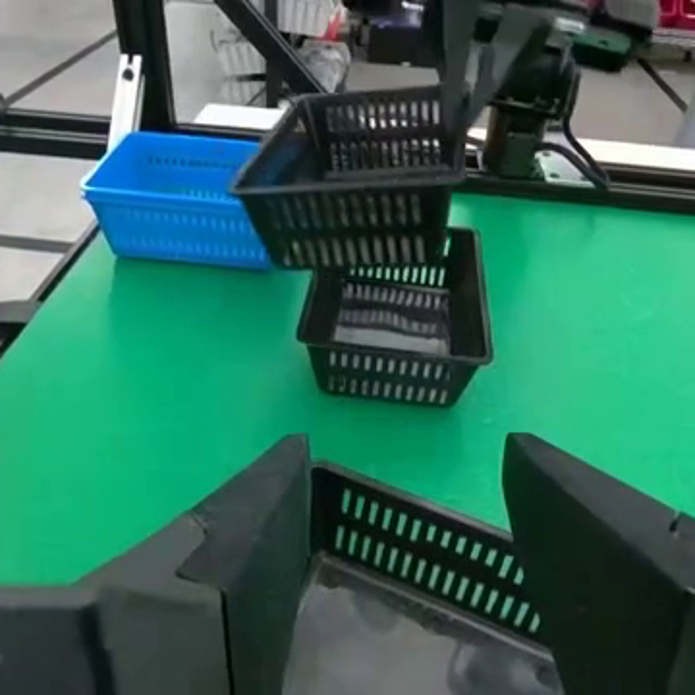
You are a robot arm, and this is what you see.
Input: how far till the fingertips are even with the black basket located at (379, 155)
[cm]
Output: roughly 32.5 centimeters
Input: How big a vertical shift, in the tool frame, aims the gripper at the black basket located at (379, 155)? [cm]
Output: 3.3 centimeters up
